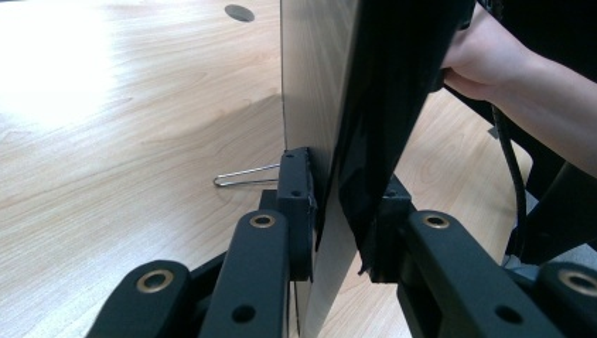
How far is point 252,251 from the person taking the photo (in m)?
0.066

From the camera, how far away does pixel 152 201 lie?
26.3 centimetres

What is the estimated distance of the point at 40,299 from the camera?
19.9 centimetres

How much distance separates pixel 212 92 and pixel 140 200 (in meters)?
0.162

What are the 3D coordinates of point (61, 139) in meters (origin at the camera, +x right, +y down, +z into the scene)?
(-0.209, -0.026, 0.268)

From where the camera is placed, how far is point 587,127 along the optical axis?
11.92 inches

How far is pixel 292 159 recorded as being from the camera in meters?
0.112

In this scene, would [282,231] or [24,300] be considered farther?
[24,300]

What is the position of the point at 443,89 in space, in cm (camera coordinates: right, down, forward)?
(27.6, -15.1, 58.3)

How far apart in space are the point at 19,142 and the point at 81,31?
17.0 centimetres

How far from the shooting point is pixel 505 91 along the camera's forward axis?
0.967 ft

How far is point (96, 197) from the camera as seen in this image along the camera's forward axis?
24.9 centimetres

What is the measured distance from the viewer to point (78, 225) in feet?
0.762

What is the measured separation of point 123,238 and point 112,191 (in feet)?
0.146

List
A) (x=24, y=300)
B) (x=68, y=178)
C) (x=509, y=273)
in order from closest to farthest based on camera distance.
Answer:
1. (x=509, y=273)
2. (x=24, y=300)
3. (x=68, y=178)

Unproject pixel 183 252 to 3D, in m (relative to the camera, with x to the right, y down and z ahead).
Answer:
(-0.093, 0.067, 0.247)

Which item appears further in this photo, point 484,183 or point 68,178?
point 484,183

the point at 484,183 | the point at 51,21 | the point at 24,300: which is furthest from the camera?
the point at 484,183

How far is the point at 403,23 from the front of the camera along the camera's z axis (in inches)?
1.79

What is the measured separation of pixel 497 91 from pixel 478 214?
0.177 metres

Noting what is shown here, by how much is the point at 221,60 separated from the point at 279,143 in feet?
0.498

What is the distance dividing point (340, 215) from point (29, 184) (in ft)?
0.893

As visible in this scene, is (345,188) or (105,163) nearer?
(345,188)
